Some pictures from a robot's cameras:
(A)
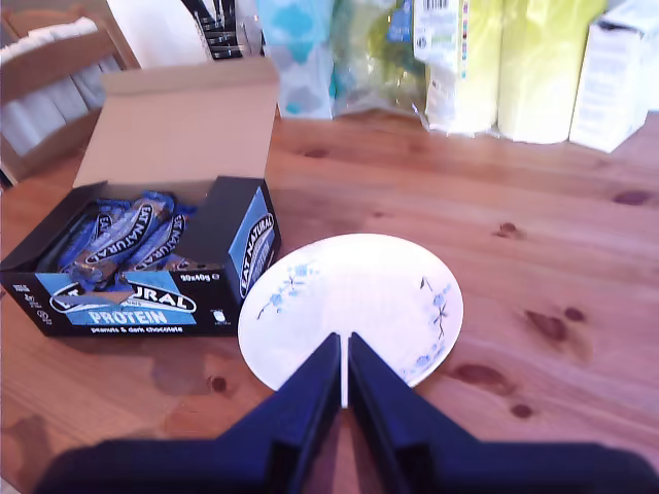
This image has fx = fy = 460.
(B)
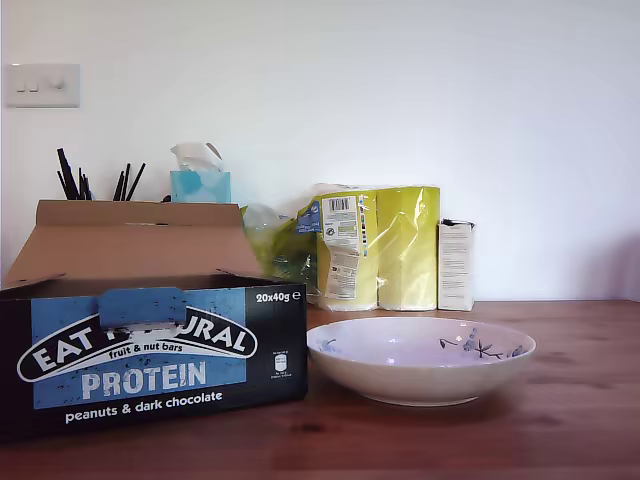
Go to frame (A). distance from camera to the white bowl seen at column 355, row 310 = 43 cm
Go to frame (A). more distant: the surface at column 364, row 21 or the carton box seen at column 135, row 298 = The surface at column 364, row 21
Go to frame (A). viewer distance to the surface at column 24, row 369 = 45 cm
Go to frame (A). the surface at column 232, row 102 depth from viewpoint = 54 cm
